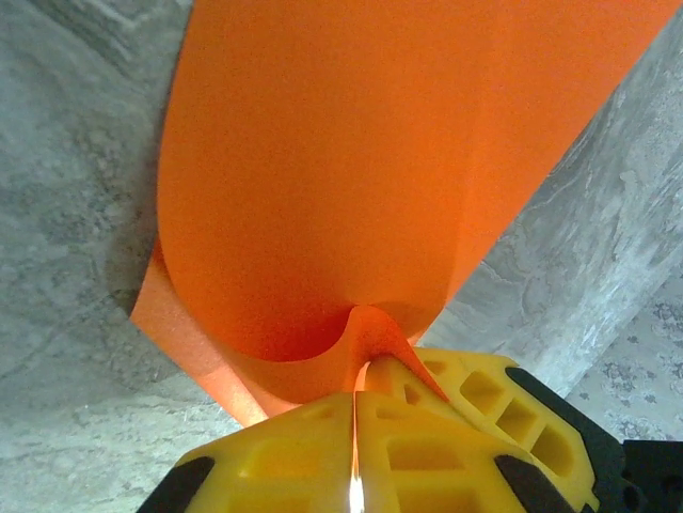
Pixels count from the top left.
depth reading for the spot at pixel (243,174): 2.6 in
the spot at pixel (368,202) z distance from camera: 3.5 in
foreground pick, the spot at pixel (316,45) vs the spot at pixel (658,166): The spot at pixel (316,45)
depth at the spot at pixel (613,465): 4.4 in
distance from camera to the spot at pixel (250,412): 4.1 in
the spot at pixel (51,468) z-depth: 3.0 in
